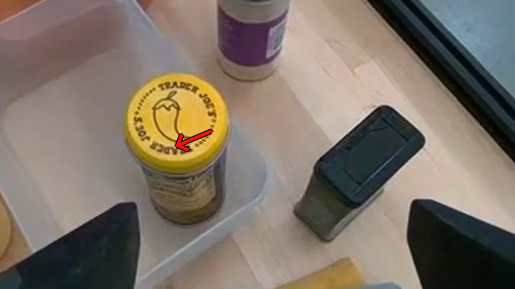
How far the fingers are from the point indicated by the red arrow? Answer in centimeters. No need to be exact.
12 cm
